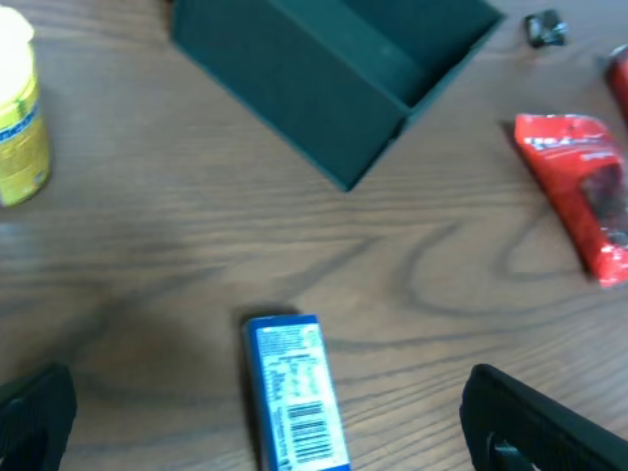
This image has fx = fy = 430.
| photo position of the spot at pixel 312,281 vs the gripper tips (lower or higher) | higher |
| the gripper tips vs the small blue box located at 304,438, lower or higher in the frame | higher |
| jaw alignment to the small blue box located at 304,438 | 2 cm to the right, then 10 cm down |
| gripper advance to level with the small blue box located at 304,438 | 6 cm |
